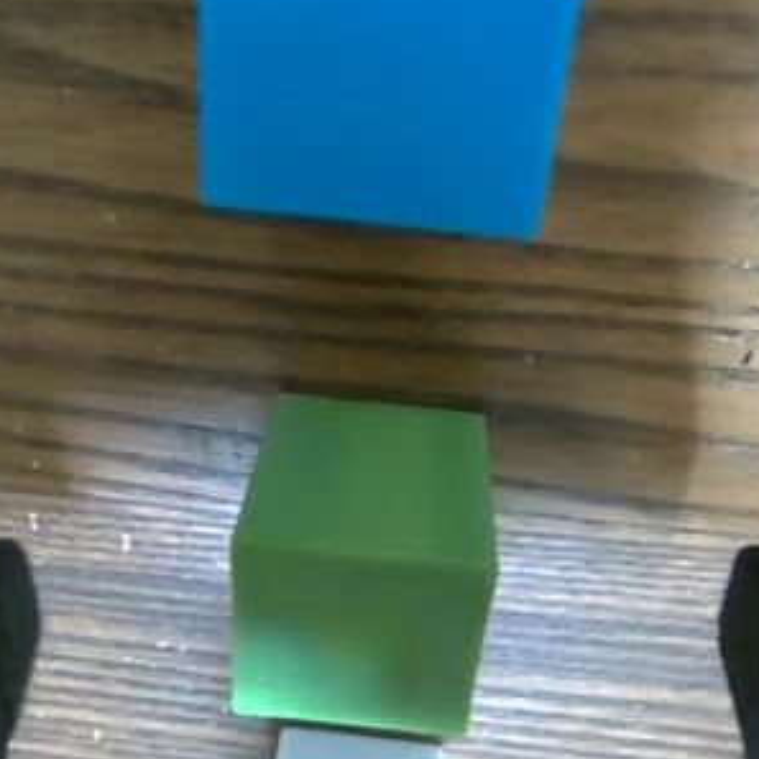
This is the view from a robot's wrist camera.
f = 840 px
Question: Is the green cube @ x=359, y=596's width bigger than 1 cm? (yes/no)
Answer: yes

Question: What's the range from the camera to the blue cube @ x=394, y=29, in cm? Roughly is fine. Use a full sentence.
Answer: The distance from the camera to the blue cube @ x=394, y=29 is 6 cm.

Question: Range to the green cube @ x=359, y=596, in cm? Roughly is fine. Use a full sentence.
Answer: In camera coordinates, the green cube @ x=359, y=596 has a depth of 8 cm.

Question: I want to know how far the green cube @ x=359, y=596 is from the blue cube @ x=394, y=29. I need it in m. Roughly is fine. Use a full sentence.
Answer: A straight line from the green cube @ x=359, y=596 to the blue cube @ x=394, y=29 would be 0.05 m long.

